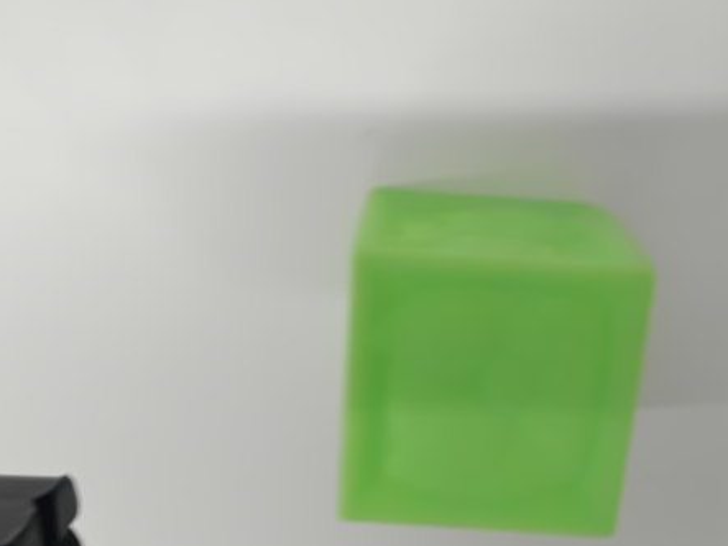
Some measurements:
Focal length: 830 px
Please compare the spot at (561,30) and the spot at (329,497) and say which is nearer to the camera.
=> spot at (561,30)
How far away from the viewer does the spot at (166,150) sit (cm)? Number only.
=> 19.8
camera to the spot at (166,392) distance pls
Measure in cm. Number only.
=> 21.3
How far apart, point to point, are the spot at (329,497) and the spot at (166,150) (cm)? Number only.
=> 9.6
